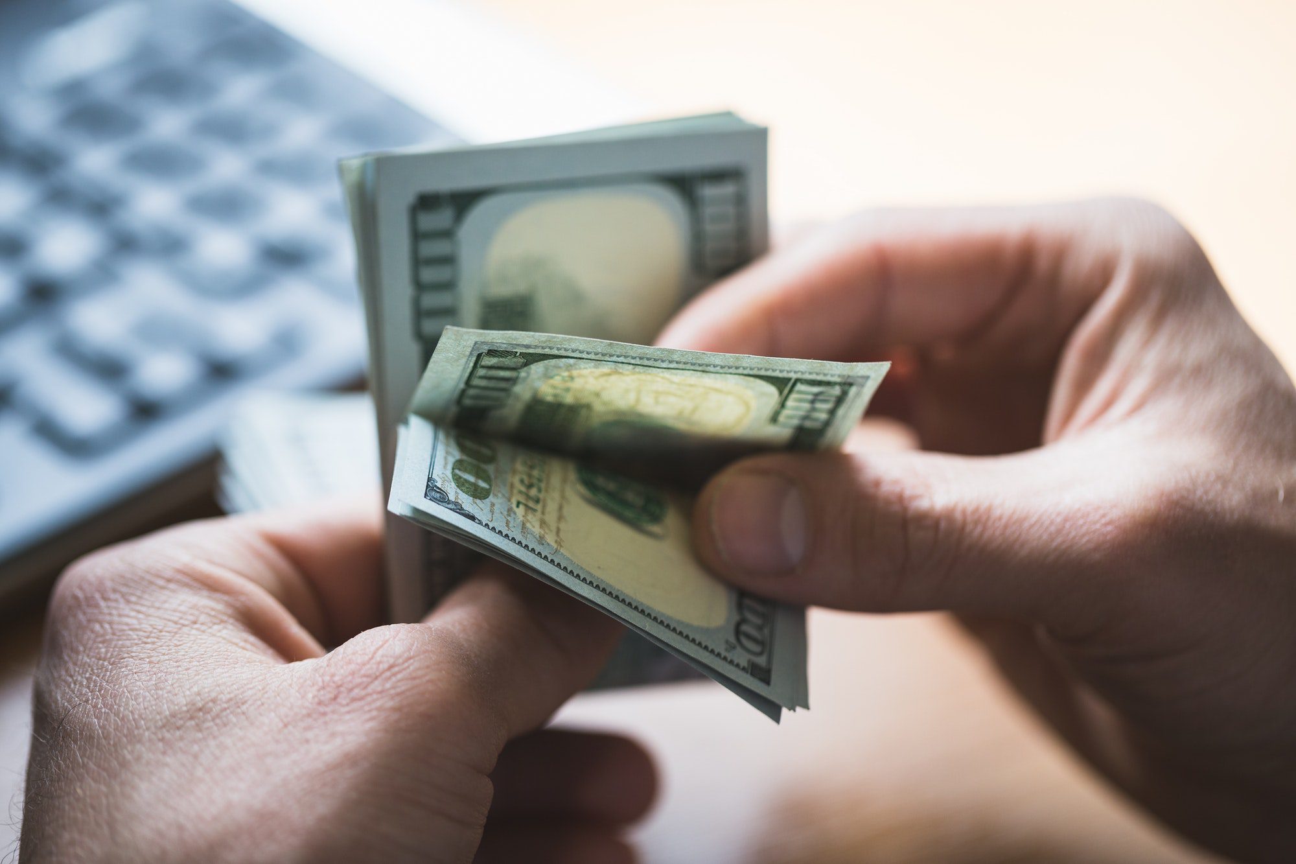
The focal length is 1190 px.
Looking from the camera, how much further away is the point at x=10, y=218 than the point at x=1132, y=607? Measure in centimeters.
10.1cm
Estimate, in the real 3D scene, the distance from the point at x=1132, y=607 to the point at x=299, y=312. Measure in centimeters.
18.4cm
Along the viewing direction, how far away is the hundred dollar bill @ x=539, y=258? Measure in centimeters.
20.5cm
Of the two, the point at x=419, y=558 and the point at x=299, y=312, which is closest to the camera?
the point at x=419, y=558
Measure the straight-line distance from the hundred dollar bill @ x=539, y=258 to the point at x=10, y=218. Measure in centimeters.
14.4cm
